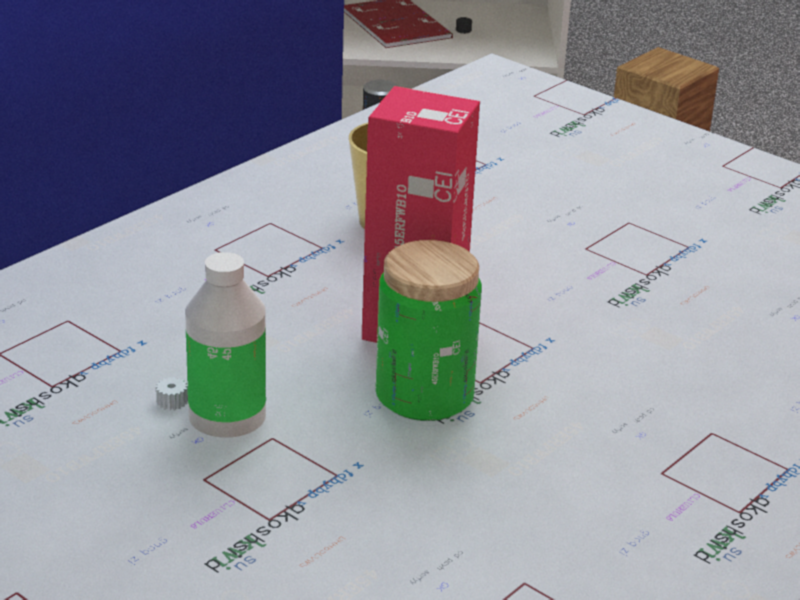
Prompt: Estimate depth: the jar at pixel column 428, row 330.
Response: Close to 1.30 meters.

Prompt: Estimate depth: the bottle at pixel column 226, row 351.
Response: Close to 1.28 meters.

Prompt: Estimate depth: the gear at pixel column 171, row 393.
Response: Close to 1.35 meters.

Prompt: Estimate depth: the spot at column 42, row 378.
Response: Close to 1.39 meters.

